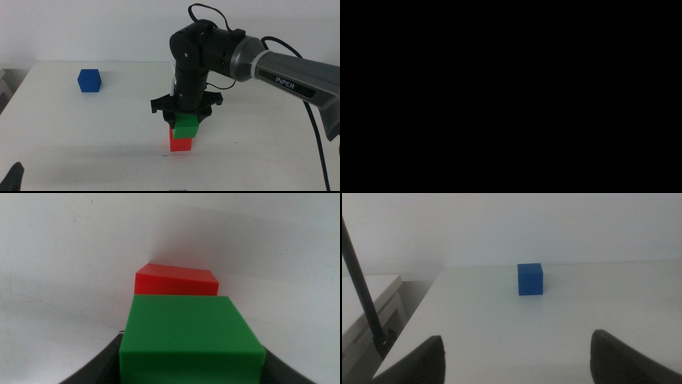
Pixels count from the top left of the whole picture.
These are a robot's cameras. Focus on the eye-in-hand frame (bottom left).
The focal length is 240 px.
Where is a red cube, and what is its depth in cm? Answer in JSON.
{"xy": [178, 281], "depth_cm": 14.4}
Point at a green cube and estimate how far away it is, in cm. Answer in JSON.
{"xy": [188, 337], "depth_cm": 9.3}
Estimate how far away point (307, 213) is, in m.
0.173
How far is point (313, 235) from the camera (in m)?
0.176
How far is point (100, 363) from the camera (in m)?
0.088
